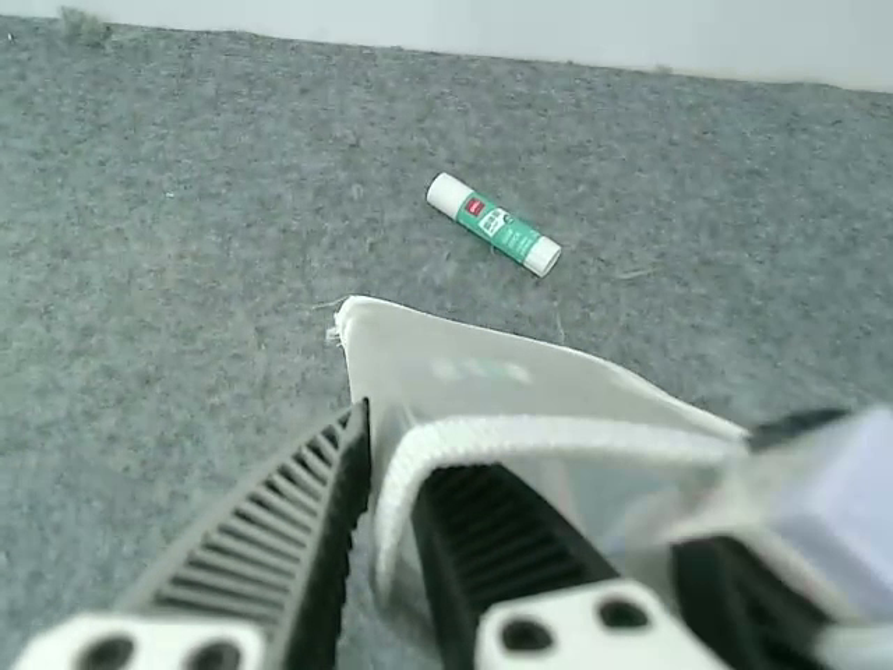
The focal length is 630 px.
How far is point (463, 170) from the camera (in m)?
0.358
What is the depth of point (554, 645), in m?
0.070
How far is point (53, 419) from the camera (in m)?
0.290
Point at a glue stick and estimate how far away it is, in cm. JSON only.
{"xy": [491, 225], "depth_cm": 32.3}
